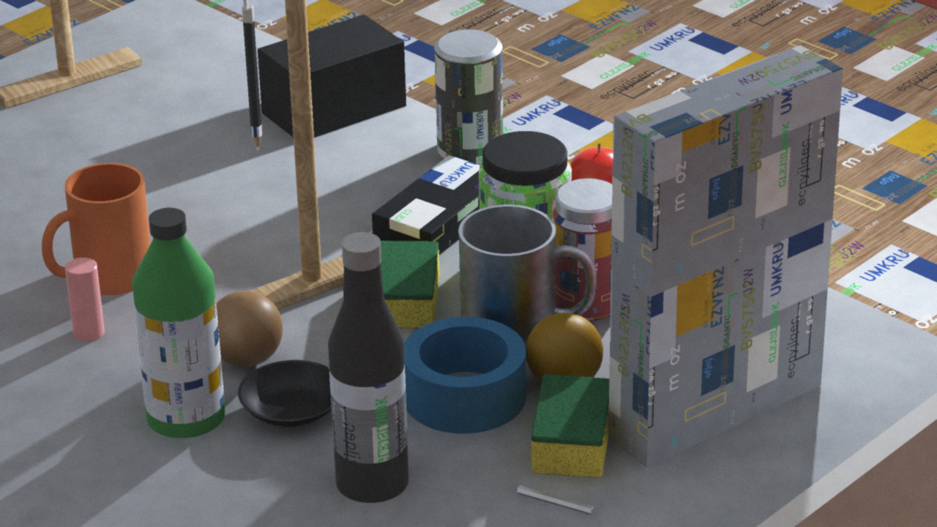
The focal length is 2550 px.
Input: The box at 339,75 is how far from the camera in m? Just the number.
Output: 2.56
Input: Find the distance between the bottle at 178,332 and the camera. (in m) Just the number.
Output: 2.09
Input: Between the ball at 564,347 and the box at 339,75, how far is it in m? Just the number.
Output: 0.52
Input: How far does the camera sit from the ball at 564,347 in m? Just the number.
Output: 2.16
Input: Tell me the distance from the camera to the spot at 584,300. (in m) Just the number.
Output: 2.24
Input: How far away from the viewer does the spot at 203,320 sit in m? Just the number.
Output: 2.10
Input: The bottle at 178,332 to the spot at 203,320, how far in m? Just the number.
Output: 0.02
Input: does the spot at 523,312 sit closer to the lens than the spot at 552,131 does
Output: Yes
